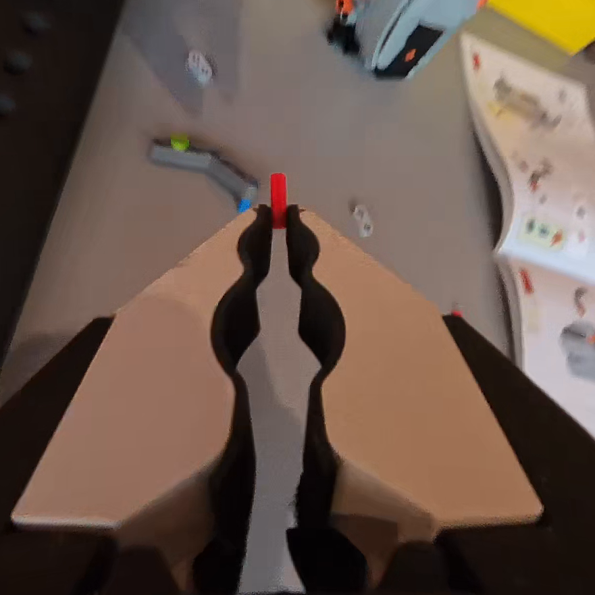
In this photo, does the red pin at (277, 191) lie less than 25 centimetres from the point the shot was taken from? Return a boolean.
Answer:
True
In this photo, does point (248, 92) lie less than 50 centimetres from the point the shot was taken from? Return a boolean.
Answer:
True
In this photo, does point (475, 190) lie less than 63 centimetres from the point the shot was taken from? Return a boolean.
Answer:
True
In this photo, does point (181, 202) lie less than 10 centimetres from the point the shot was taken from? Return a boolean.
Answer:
False
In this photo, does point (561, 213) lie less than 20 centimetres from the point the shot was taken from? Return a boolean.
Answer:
False
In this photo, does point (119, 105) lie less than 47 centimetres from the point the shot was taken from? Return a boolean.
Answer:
True
